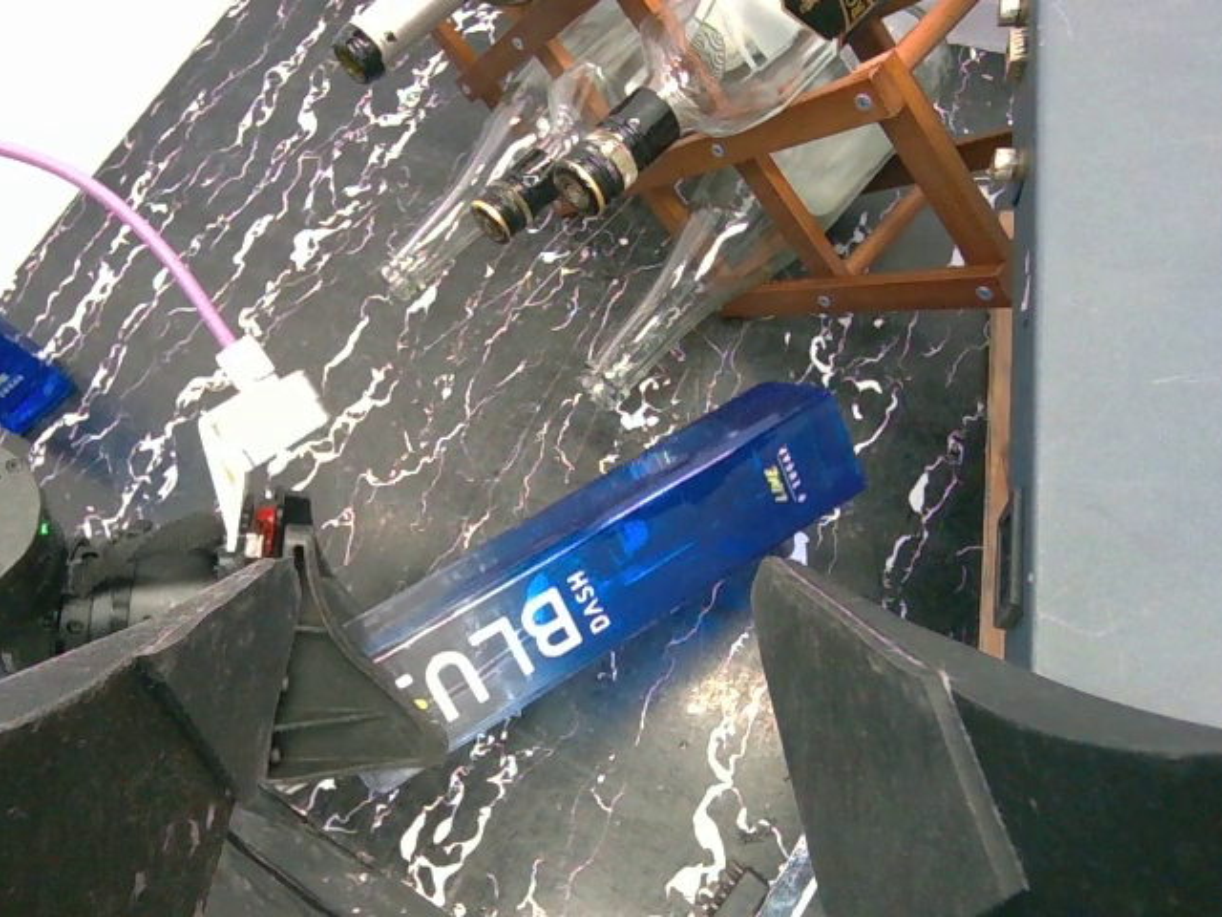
**How long would the bottle at (501, 625) be if I held it up to a ruler (millimetres)?**
240

**How broad is the bottle at (501, 625) (millimetres)?**
72

**depth from camera for the bottle at (501, 625)
Measure in millimetres.**
361

